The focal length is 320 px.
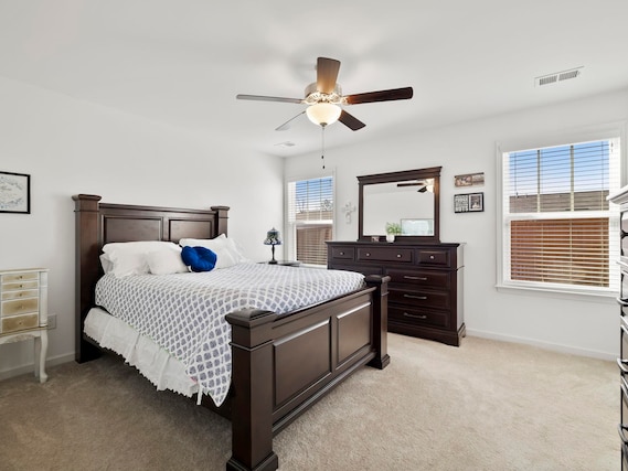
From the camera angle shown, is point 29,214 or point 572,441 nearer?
point 572,441

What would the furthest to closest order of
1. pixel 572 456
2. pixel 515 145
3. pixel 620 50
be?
pixel 515 145
pixel 620 50
pixel 572 456

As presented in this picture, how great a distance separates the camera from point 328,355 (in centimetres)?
231

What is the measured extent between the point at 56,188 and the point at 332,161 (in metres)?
3.54

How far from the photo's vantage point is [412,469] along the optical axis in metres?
1.69

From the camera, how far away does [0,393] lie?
8.05 ft

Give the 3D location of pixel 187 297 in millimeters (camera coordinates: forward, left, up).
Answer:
(2018, 813, -396)

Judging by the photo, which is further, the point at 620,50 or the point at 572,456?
the point at 620,50

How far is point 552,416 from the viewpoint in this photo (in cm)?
217

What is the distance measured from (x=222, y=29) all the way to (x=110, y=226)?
2350 millimetres

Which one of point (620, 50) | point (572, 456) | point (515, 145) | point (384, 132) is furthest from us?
point (384, 132)

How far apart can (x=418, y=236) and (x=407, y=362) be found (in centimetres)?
176

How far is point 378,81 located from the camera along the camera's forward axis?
110 inches

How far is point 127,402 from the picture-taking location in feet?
7.62

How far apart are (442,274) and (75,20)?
3864 millimetres

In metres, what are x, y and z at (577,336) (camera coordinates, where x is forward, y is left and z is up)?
(3.28, -2.69, -1.04)

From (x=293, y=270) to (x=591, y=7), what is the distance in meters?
2.83

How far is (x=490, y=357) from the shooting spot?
318 cm

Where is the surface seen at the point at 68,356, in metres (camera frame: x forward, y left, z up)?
(3.10, 2.43, -1.20)

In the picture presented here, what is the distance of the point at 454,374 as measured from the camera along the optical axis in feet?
9.20

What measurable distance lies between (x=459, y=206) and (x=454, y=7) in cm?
245

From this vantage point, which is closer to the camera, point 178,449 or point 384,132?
point 178,449

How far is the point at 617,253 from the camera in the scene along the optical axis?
10.4 ft
